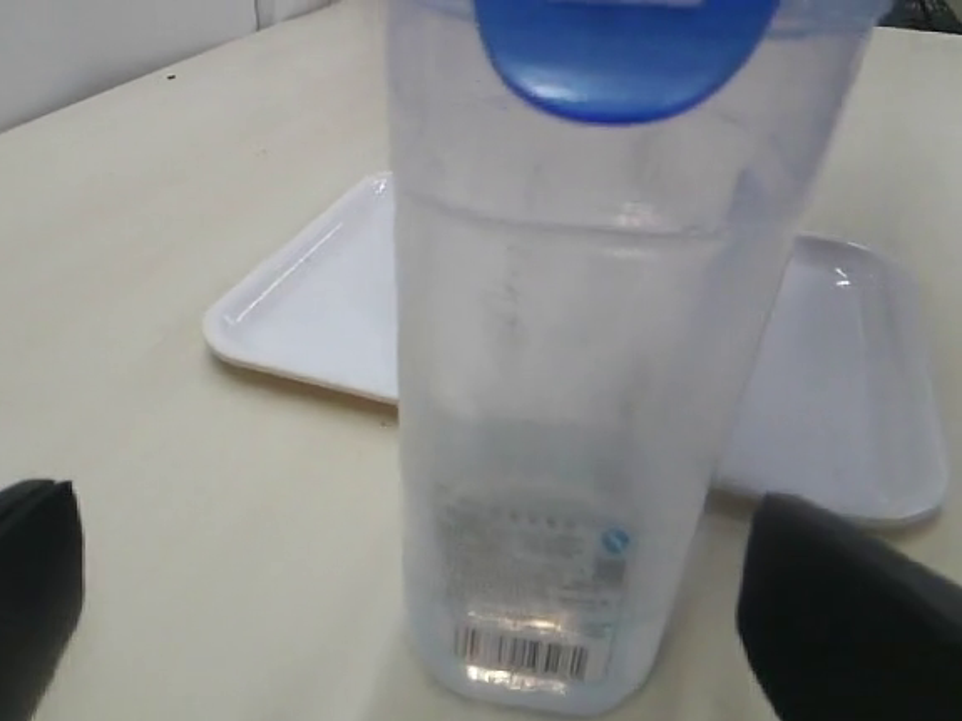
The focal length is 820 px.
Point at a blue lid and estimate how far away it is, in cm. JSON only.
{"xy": [614, 62], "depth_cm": 9.6}
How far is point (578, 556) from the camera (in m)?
0.16
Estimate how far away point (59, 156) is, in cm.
48.8
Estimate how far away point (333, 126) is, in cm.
53.6
